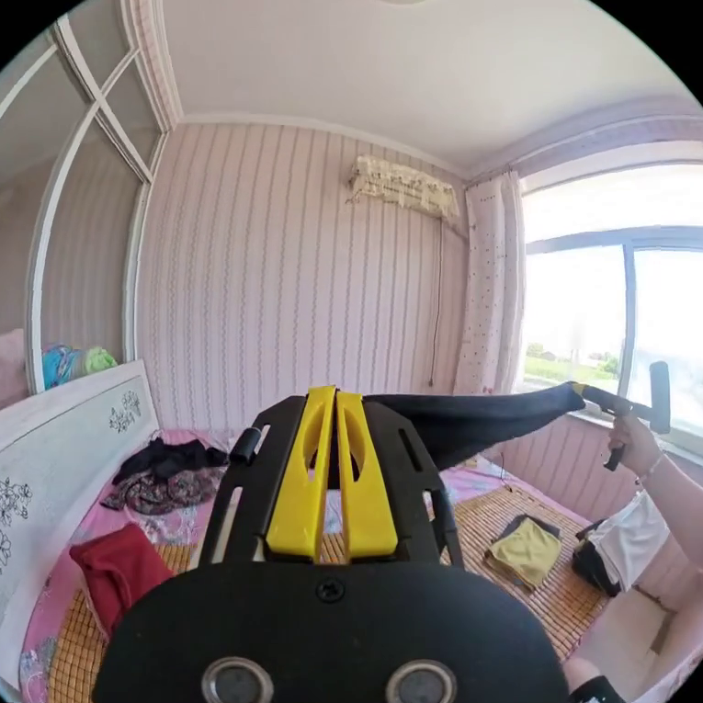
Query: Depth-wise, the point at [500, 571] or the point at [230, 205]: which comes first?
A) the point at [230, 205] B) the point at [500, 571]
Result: B)
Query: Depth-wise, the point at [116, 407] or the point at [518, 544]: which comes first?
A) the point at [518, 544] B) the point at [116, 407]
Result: A)
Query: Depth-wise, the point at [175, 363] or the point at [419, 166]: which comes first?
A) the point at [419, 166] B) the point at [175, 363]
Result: B)
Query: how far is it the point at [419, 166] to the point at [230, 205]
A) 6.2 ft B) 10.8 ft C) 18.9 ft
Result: A)
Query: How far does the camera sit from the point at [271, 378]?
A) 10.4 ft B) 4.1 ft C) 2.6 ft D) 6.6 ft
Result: D)
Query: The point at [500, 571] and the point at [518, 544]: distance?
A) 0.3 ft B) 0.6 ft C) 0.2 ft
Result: B)
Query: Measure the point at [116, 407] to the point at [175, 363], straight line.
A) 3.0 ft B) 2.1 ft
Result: B)
